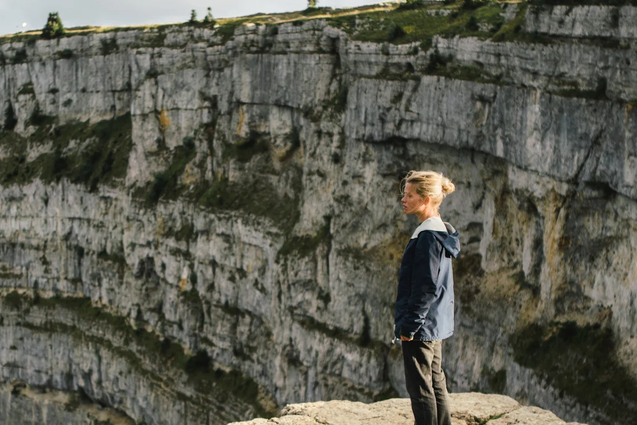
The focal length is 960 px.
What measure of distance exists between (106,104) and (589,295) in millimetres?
36810

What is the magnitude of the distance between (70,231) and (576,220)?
1379 inches

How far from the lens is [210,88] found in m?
46.4

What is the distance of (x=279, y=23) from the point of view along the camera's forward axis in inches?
1742

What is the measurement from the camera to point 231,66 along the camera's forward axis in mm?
44354

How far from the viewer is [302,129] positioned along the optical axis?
131 ft

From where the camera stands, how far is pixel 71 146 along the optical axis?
185ft

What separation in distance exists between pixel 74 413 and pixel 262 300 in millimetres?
16684

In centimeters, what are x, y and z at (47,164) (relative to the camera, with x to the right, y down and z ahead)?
(-1619, -291, 5665)

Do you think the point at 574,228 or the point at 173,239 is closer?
the point at 574,228

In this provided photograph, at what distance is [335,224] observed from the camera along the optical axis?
3601 cm

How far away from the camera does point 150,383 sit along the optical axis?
1781 inches

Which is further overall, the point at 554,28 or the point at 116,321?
the point at 116,321

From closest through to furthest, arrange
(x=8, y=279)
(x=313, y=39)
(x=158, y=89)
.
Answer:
(x=313, y=39) < (x=158, y=89) < (x=8, y=279)

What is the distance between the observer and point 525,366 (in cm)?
2656

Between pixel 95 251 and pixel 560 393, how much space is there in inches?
1324

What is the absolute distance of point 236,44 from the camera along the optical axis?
44314mm

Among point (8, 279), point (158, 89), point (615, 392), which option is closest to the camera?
point (615, 392)

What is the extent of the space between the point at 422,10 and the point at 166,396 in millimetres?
20353

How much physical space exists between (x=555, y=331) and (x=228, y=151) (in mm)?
22192

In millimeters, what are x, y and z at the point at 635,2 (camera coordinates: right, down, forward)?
(7710, -5119, 24902)

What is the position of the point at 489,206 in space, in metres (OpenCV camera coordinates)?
(5.32, -0.17, 31.01)
